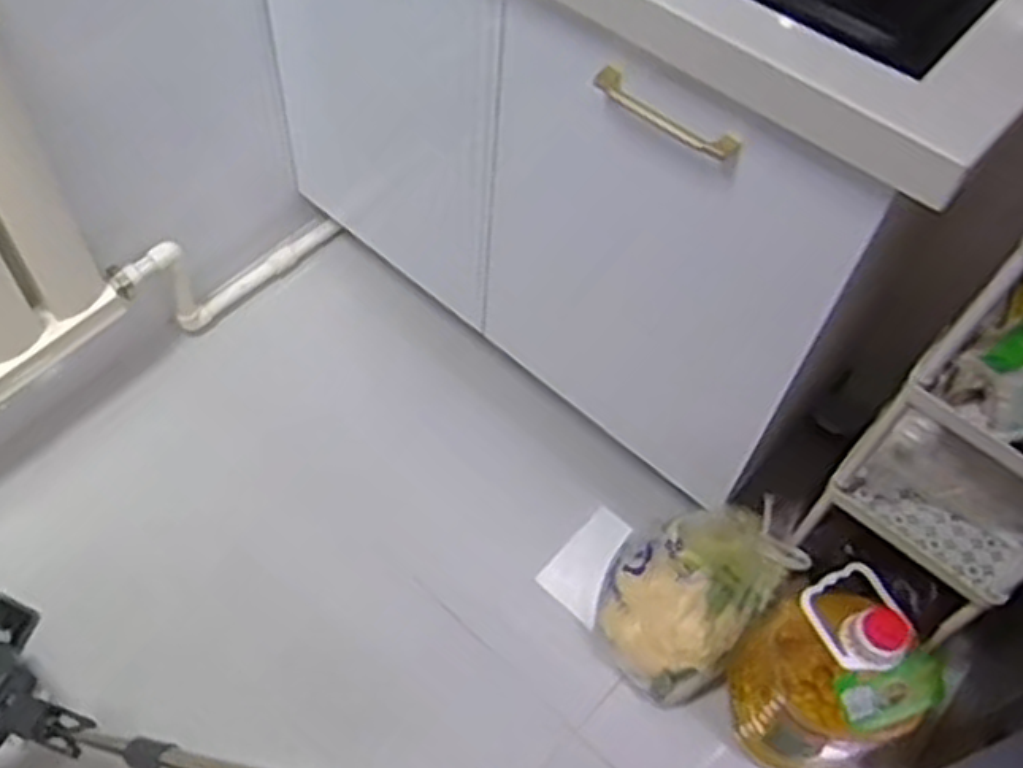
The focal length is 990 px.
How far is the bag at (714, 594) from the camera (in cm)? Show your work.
Endpoints: (768, 512), (627, 680)
Physical size: about 27.8 cm
Size in the image = sqrt((768 - 627)^2 + (680 - 512)^2) = 219 px
Depth = focal length * physical size / size in the image = 990 * 27.8 / 219 = 125.7 cm
